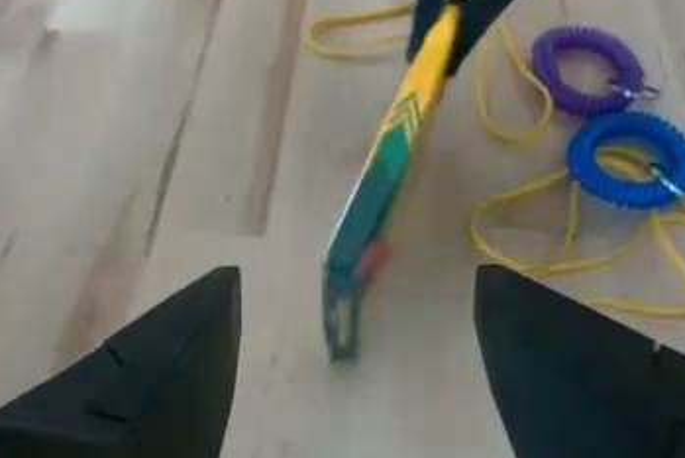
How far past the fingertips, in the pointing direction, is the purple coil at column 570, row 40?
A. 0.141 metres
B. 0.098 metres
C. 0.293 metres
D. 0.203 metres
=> D. 0.203 metres
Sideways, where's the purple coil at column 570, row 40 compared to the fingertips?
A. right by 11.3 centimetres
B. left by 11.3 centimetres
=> A. right by 11.3 centimetres
